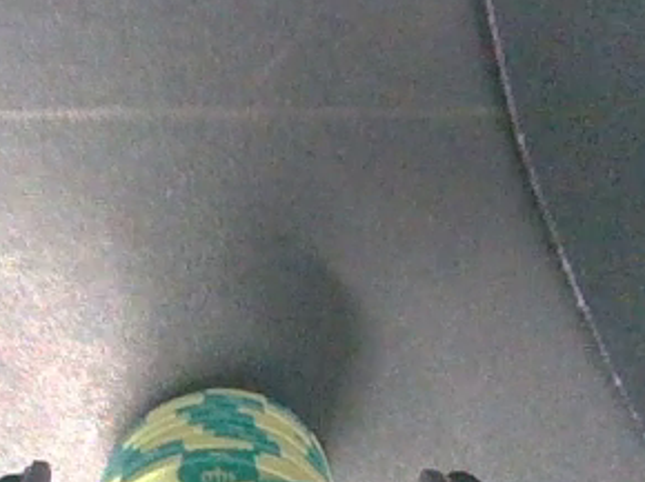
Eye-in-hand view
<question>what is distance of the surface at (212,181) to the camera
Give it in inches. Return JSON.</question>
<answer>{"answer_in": 5.8}</answer>
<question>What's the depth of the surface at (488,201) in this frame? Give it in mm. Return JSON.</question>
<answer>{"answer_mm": 153}</answer>
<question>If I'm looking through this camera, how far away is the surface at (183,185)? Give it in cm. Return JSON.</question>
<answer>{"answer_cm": 14.6}</answer>
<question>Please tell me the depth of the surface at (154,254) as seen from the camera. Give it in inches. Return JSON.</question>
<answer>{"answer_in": 5.8}</answer>
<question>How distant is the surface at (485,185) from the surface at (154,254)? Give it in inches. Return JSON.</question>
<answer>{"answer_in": 2.3}</answer>
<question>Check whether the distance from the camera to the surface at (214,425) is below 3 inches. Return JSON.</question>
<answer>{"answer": false}</answer>
